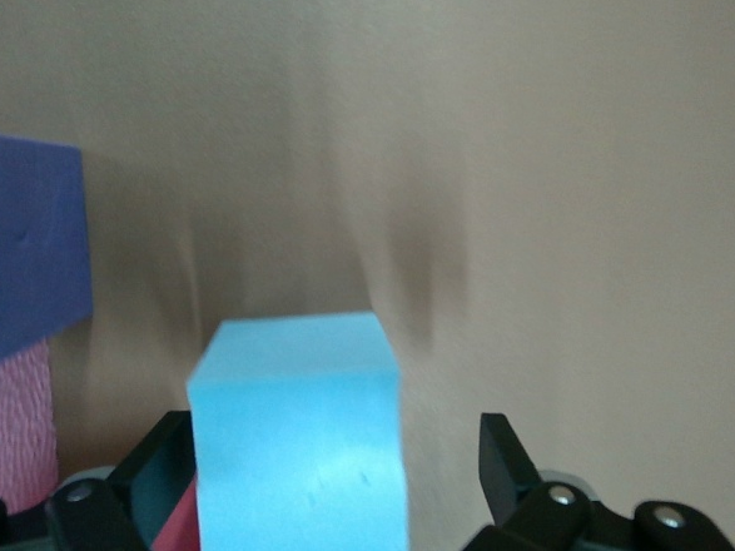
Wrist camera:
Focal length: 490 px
<question>Suppose a coordinate system puts the blue block located at (294, 396) at a lower x than the pink block located at (8, 426). Toward which image side, left or right, does x increase?
a) right b) left</question>
<answer>b</answer>
<question>If the pink block located at (8, 426) were mistakenly moved to exactly where the blue block located at (294, 396) is, would it shift to the left or right?
a) left b) right</question>
<answer>b</answer>
